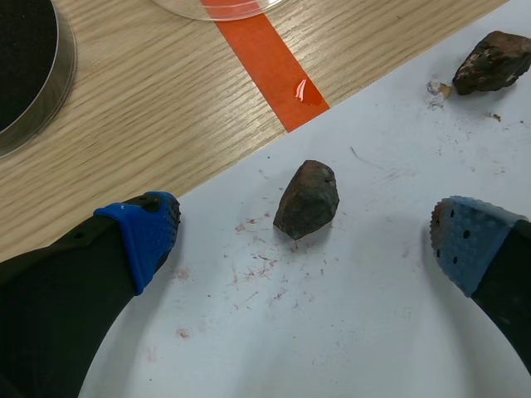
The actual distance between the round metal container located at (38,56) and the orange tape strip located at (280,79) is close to 96 millimeters.
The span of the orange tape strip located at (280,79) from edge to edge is 20 millimeters.
